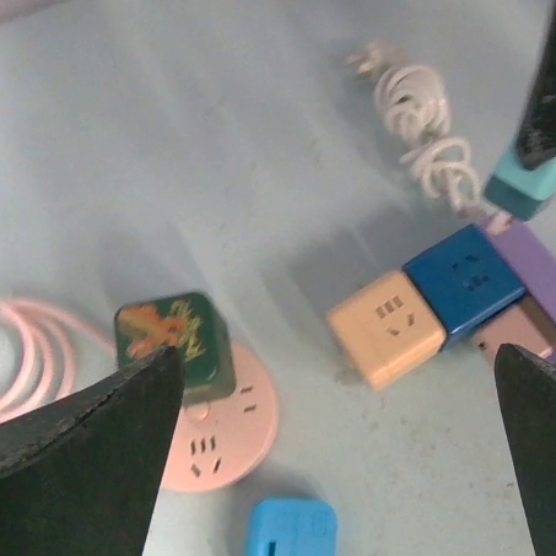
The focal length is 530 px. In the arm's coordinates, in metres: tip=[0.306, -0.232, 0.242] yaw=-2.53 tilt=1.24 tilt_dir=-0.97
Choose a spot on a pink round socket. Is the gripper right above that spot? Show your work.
Pink round socket: at (226, 430)
Spot straight below the gripper: (331, 438)
Error right in the picture ≈ -0.068 m
Error up in the picture ≈ 0.002 m
Picture right, in the arm's axes = (cos(yaw), sin(yaw)) = (cos(-2.53), sin(-2.53)) = (-0.819, -0.574)
Picture up, in the arm's axes = (-sin(yaw), cos(yaw)) = (0.574, -0.819)
Move = error right × picture right + error up × picture up = -0.068 × (-0.819, -0.574) + 0.002 × (0.574, -0.819) = (0.057, 0.037) m
Target = tip + move = (0.306, -0.232) + (0.057, 0.037) = (0.363, -0.195) m
Distance to move = √(0.057² + 0.037²) = 0.068 m
Lined up (within 0.02 m)? 0.068 ≥ 0.02, so no
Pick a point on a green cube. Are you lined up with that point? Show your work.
Green cube: at (179, 322)
Spot straight below the gripper: (331, 438)
Error right in the picture ≈ -0.088 m
Error up in the picture ≈ 0.056 m
Picture right, in the arm's axes = (cos(yaw), sin(yaw)) = (cos(-2.53), sin(-2.53)) = (-0.819, -0.574)
Picture up, in the arm's axes = (-sin(yaw), cos(yaw)) = (0.574, -0.819)
Move = error right × picture right + error up × picture up = -0.088 × (-0.819, -0.574) + 0.056 × (0.574, -0.819) = (0.104, 0.005) m
Target = tip + move = (0.306, -0.232) + (0.104, 0.005) = (0.410, -0.227) m
Distance to move = √(0.104² + 0.005²) = 0.104 m
Lined up (within 0.02 m)? 0.104 ≥ 0.02, so no
